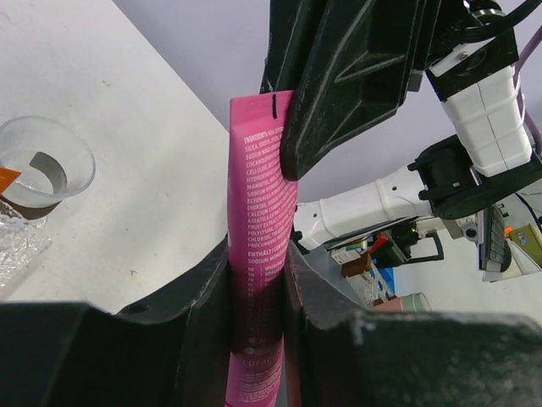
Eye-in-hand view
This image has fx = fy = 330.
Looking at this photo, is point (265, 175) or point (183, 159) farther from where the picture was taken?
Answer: point (183, 159)
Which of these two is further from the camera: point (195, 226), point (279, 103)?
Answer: point (195, 226)
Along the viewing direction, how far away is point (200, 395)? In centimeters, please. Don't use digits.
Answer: eight centimetres
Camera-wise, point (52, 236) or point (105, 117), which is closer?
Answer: point (52, 236)
